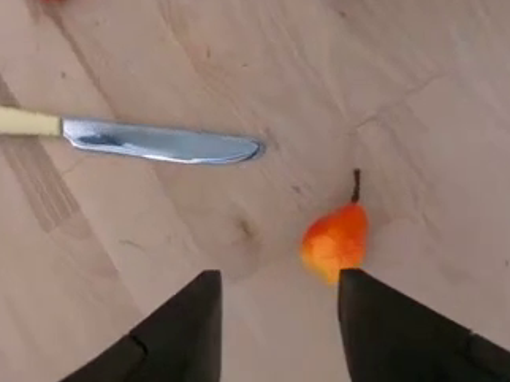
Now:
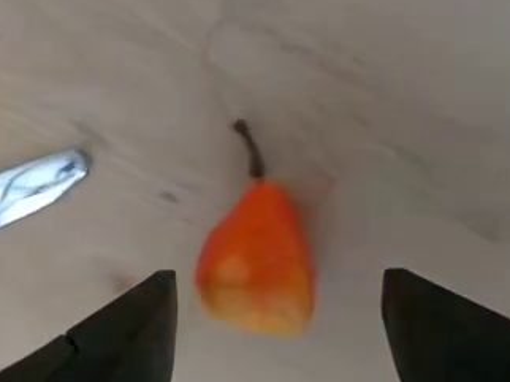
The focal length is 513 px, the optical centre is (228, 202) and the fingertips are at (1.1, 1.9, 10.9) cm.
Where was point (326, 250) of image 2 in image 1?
[373, 253]
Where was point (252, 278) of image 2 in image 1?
[334, 252]
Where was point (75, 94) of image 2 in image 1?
[272, 113]
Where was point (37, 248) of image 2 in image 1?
[204, 184]
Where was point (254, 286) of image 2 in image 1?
[333, 257]
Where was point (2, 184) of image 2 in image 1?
[200, 140]
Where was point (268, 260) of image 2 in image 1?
[349, 243]
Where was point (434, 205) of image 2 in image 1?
[433, 253]
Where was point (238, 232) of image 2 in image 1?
[338, 223]
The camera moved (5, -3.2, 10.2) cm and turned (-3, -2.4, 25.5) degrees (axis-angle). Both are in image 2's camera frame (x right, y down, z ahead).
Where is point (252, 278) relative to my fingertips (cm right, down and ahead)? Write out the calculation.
In image 1: (334, 252)
Lens distortion: small
Without the rotation = (334, 252) rotated by (3, 2.4, -25.5) degrees = (361, 171)
Parallax in x = 361 - 252 = 109 px
Pixels from centre = 361 - 228 = 133 px
Depth = (focal length · move right - pixels from centre · move ahead) / parallax = (513 · 5 - 133 · 10.2) / 109 = (2565 - 1356.6) / 109 = 1208.4 / 109 = 11.1 cm
Right of the camera = (x - centre x) · depth / focal length = (252 - 228) · 11.1 / 513 = 0.5 cm
Down from the camera = (y - centre y) · depth / focal length = (278 - 202) · 11.1 / 513 = 1.6 cm
Offset = (right, down, depth) - fingertips = (0.5, 1.6, 11.1) - (1.1, 1.9, 10.9) = (-0.6, -0.3, 0.2) cm
Is that point where the fingertips would close? yes
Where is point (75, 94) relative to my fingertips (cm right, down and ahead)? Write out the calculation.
In image 1: (272, 113)
Lens distortion: small
Without the rotation = (272, 113) rotated by (3, 2.4, -25.5) degrees = (244, 70)
Parallax in x = 244 - 75 = 169 px
Pixels from centre = 244 - 228 = 16 px
Depth = (focal length · move right - pixels from centre · move ahead) / parallax = (513 · 5 - 16 · 10.2) / 169 = (2565 - 163.2) / 169 = 2401.8 / 169 = 14.2 cm
Right of the camera = (x - centre x) · depth / focal length = (75 - 228) · 14.2 / 513 = -4.2 cm
Down from the camera = (y - centre y) · depth / focal length = (94 - 202) · 14.2 / 513 = -3.0 cm
Offset = (right, down, depth) - fingertips = (-4.2, -3.0, 14.2) - (1.1, 1.9, 10.9) = (-5.3, -4.9, 3.3) cm
Is that point where the fingertips would close? no
